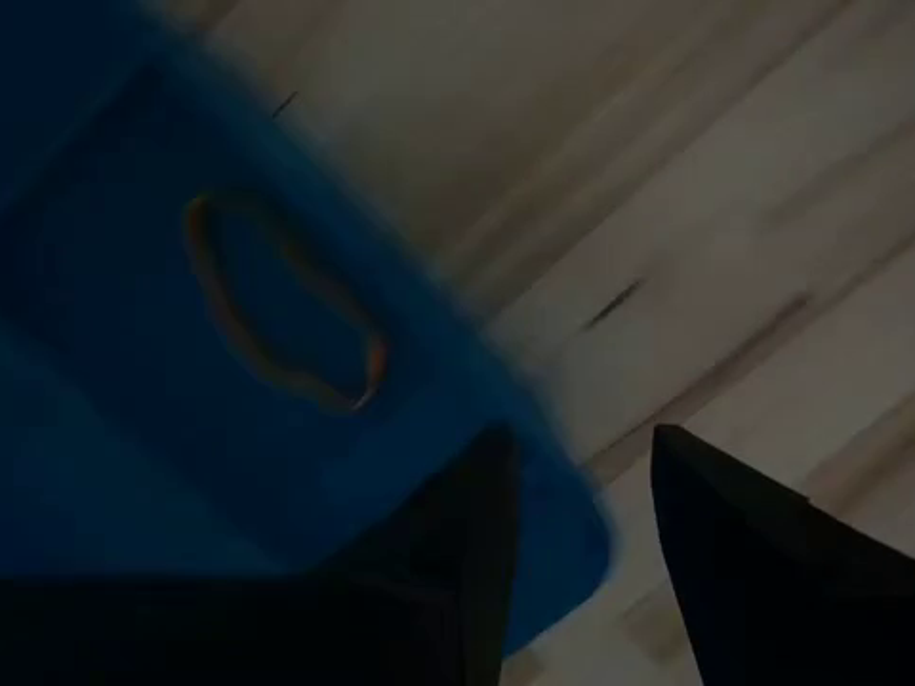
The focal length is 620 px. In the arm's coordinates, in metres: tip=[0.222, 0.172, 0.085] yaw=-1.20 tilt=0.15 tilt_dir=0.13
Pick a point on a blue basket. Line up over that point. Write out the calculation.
Blue basket: at (122, 460)
Going straight down, the gripper lands at: (559, 351)
Error right in the picture: about -0.143 m
Error up in the picture: about -0.034 m
Picture right, in the arm's axes = (cos(yaw), sin(yaw)) = (cos(-1.20), sin(-1.20)) = (0.362, -0.932)
Picture up, in the arm's axes = (-sin(yaw), cos(yaw)) = (0.932, 0.362)
Move = error right * picture right + error up * picture up = -0.143 * (0.362, -0.932) + (-0.034) * (0.932, 0.362) = (-0.083, 0.121) m
Target = tip + move = (0.222, 0.172) + (-0.083, 0.121) = (0.139, 0.293) m
Length of the move = sqrt((-0.083)^2 + 0.121^2) = 0.147 m
Already lined up (within 0.02 m)? 0.147 >= 0.02, so no
